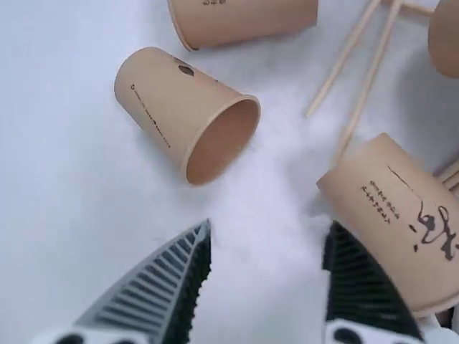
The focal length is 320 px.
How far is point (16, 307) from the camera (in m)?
0.349
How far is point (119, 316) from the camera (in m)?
0.083
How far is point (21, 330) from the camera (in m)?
0.350
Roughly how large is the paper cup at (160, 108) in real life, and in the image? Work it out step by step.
Actual size ≈ 10.3 cm
Opposite edges: (114, 85), (242, 150)
Size in the image = sqrt((242 - 114)^2 + (150 - 85)^2) = 144 px
